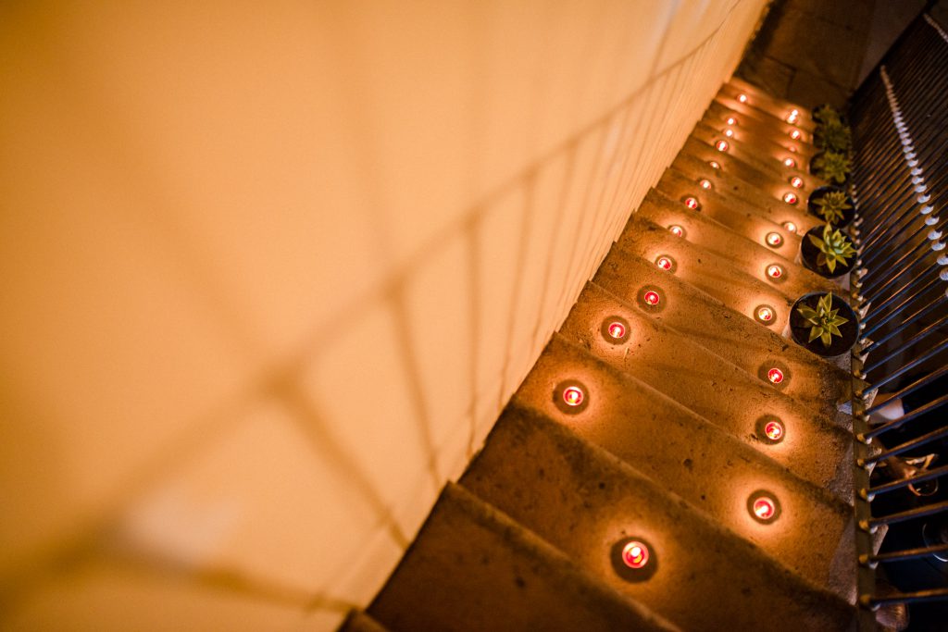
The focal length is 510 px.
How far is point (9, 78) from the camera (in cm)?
36.1
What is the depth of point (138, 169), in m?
0.394
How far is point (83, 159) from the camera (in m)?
0.382
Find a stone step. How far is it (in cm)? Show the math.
Position in the image: (688, 457)
Endpoints: (535, 365), (836, 548)
Apparent size = √((836 − 535)² + (548 − 365)²) = 352 px
True size ≈ 82.1 cm
Depth = focal length × true size ÷ apparent size = 510 × 82.1 ÷ 352 = 119.0 cm
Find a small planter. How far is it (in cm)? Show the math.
Position in the image: (837, 340)
Endpoints: (790, 315), (856, 338)
Apparent size = √((856 − 790)² + (338 − 315)²) = 70 px
True size ≈ 20.7 cm
Depth = focal length × true size ÷ apparent size = 510 × 20.7 ÷ 70 = 150.8 cm
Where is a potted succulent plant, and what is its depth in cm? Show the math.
Position in the image: (824, 324)
Endpoints: (792, 308), (855, 340)
Apparent size = √((855 − 792)² + (340 − 308)²) = 71 px
True size ≈ 20.7 cm
Depth = focal length × true size ÷ apparent size = 510 × 20.7 ÷ 71 = 148.7 cm
